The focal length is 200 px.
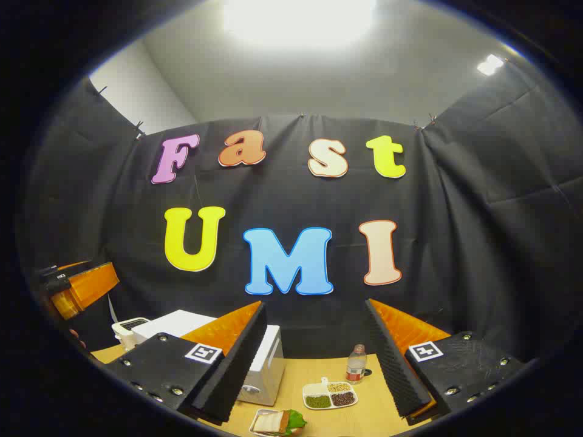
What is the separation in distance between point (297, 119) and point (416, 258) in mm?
969

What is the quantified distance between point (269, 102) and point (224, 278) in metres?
2.072

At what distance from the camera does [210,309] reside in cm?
67.4

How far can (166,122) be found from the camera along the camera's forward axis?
1.546 meters

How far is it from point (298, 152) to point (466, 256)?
0.919 meters

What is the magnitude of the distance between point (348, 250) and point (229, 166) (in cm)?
65.8

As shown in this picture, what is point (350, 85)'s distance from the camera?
149.5 centimetres

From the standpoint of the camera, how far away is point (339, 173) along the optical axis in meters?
0.826

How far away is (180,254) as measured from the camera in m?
0.714

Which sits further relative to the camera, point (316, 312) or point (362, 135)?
point (362, 135)

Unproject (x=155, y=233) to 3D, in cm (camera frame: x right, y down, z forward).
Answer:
(-63.0, 7.5, 73.5)

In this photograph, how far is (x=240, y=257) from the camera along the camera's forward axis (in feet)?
2.421

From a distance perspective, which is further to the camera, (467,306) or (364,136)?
(364,136)

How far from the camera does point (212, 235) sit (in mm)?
741

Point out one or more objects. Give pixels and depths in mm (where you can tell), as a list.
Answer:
- microwave (271, 364): 376 mm
- white appliance (126, 331)
- small plate (279, 421)
- small bottle (356, 364): 390 mm

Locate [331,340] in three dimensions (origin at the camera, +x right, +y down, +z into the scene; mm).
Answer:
(146, 563, 632)

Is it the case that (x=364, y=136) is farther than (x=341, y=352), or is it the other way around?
(x=364, y=136)

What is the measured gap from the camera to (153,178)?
79.9 centimetres
